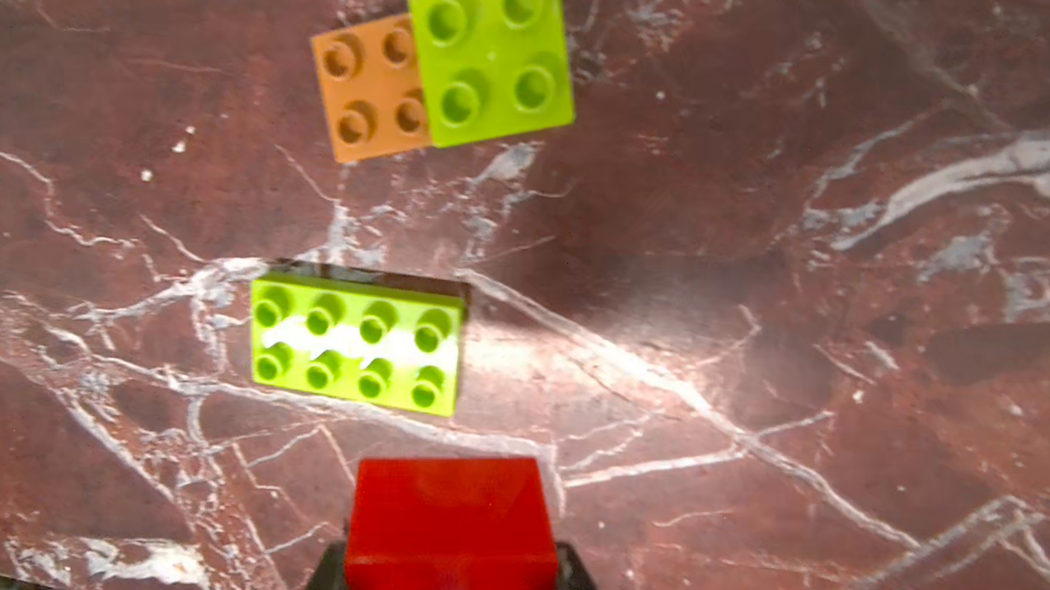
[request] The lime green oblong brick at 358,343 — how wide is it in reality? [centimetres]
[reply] 3.4 centimetres
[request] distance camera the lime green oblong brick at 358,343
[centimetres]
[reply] 16.1 centimetres
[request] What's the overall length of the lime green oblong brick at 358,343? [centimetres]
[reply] 6.4 centimetres
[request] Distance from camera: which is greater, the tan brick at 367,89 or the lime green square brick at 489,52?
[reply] The tan brick
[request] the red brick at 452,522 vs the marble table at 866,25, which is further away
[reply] The marble table
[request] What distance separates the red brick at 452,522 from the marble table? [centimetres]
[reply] 13.9 centimetres
